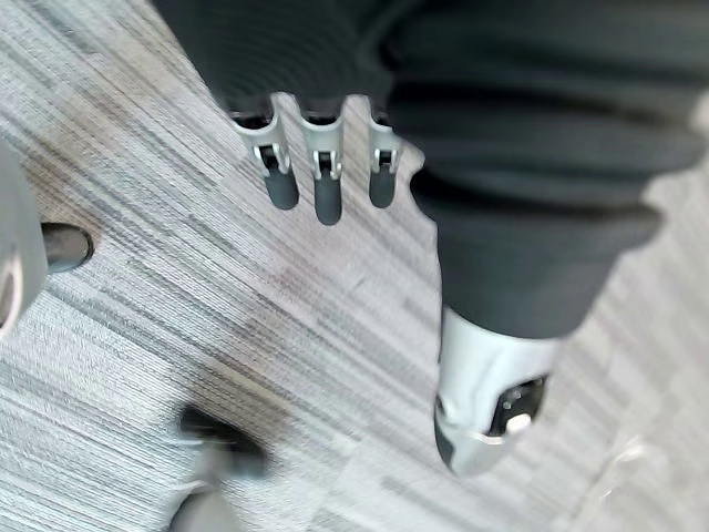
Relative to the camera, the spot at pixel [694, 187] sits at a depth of 1049 mm.
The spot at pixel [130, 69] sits 451 mm from the camera.
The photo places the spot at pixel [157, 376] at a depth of 490 mm.
